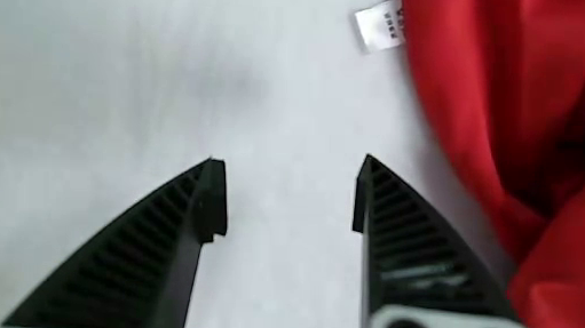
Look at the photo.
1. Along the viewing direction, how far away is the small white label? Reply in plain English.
By my estimate, the small white label is 17.8 cm from the camera.
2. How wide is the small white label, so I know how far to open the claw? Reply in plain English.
To grasp the small white label, the gripper must open about 1.7 cm.
